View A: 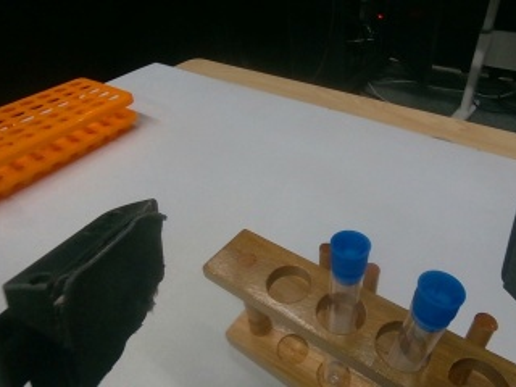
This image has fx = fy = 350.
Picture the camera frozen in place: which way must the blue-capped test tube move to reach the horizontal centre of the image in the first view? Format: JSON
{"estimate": "left"}

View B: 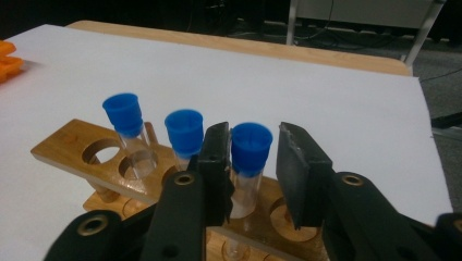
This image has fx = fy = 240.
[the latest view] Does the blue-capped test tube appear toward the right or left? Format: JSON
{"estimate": "left"}

